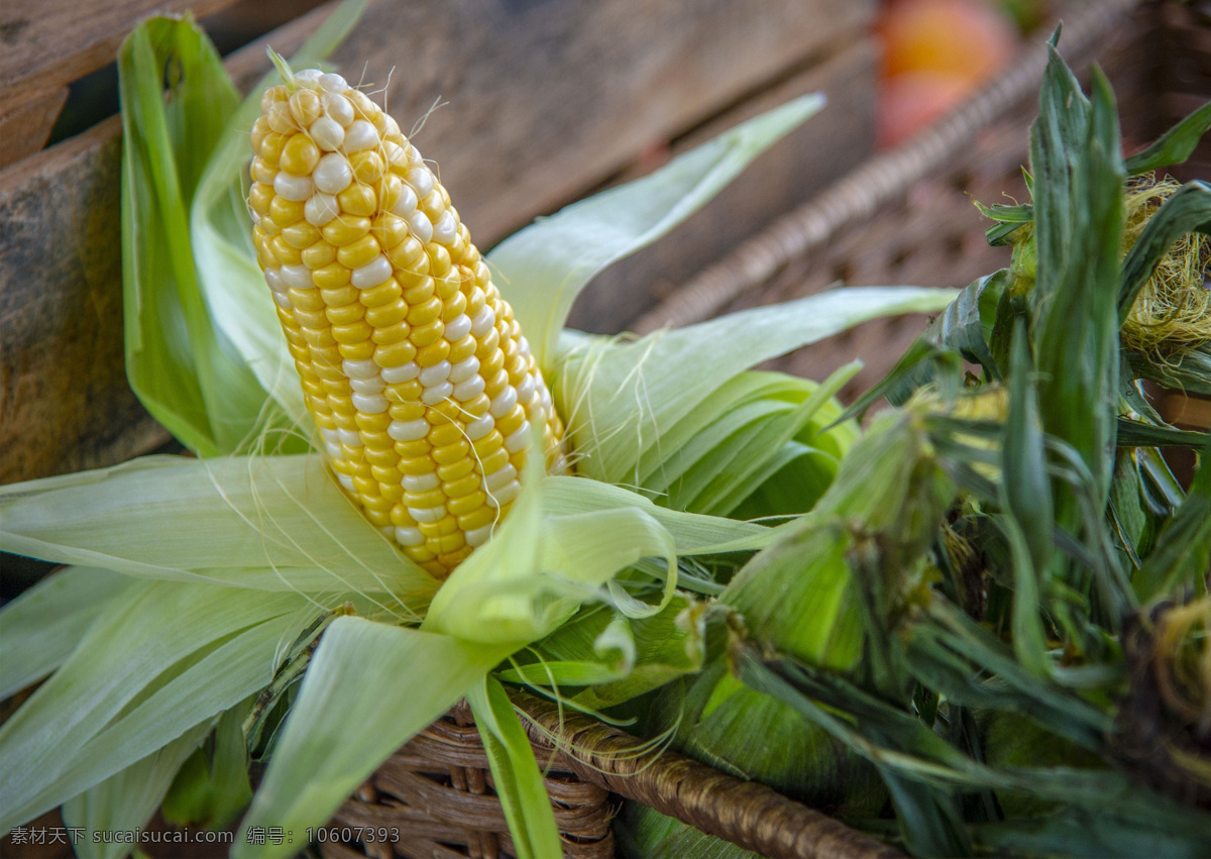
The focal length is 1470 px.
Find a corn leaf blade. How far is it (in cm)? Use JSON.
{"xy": [164, 247], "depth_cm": 41.5}
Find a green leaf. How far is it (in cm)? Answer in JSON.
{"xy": [1078, 276], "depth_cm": 28.5}
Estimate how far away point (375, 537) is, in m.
0.38
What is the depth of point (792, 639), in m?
0.29
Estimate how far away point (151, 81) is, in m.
0.41
